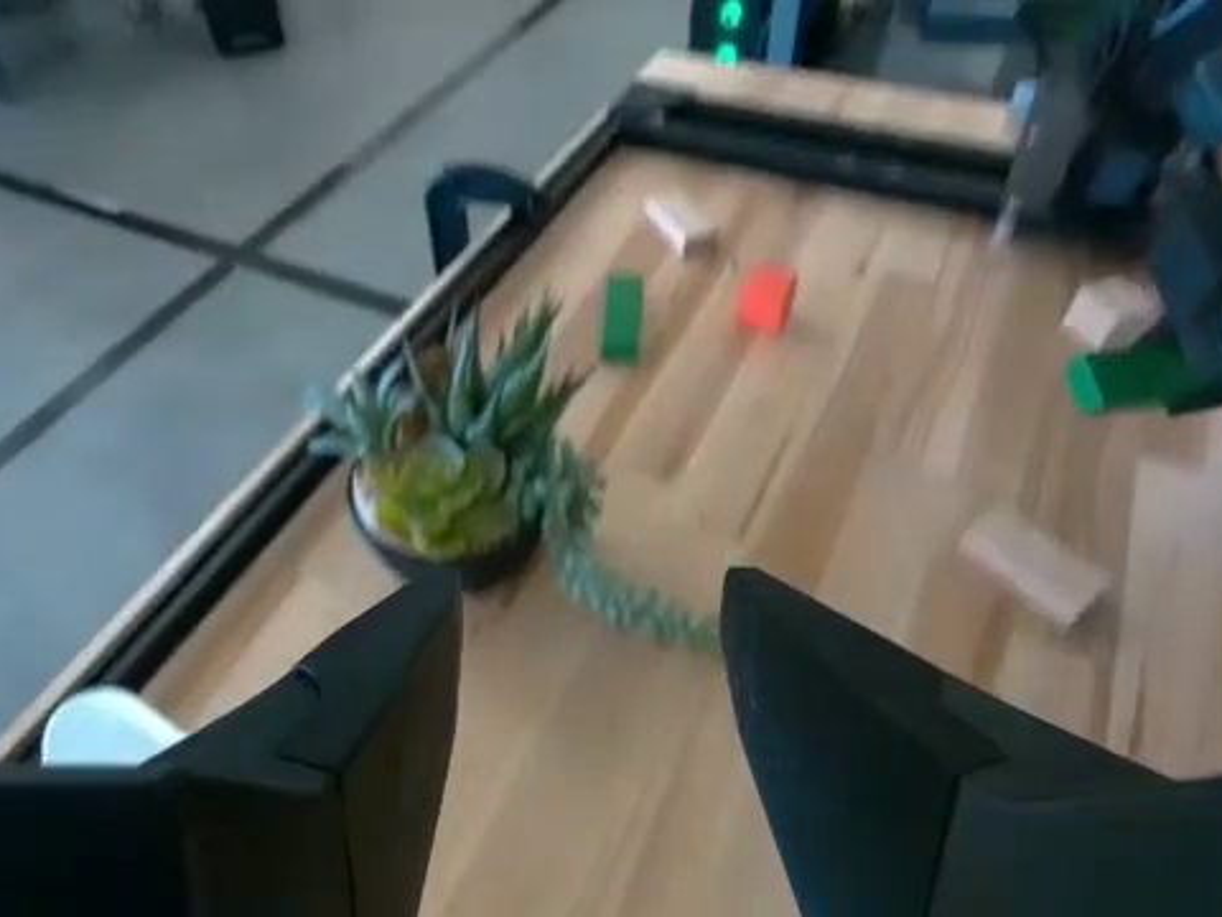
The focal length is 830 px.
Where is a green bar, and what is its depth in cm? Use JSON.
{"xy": [622, 294], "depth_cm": 55.1}
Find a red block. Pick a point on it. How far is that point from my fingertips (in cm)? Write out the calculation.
Where the fingertips would meet: at (606, 610), depth ≈ 11.0 cm
Red block: at (770, 289), depth ≈ 53.2 cm
Ahead = object depth - fingertip depth = 53.2 - 11.0 = 42.2 cm
Right of the fingertips ≈ 14.5 cm
Down from the fingertips ≈ -13.3 cm
Straight-line distance = √(ahead² + right² + down²) = √(42.2² + 14.5² + (-13.3)²) = 46.6 cm
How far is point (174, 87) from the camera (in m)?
3.076
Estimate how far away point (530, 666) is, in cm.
39.6
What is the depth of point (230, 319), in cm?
212.6
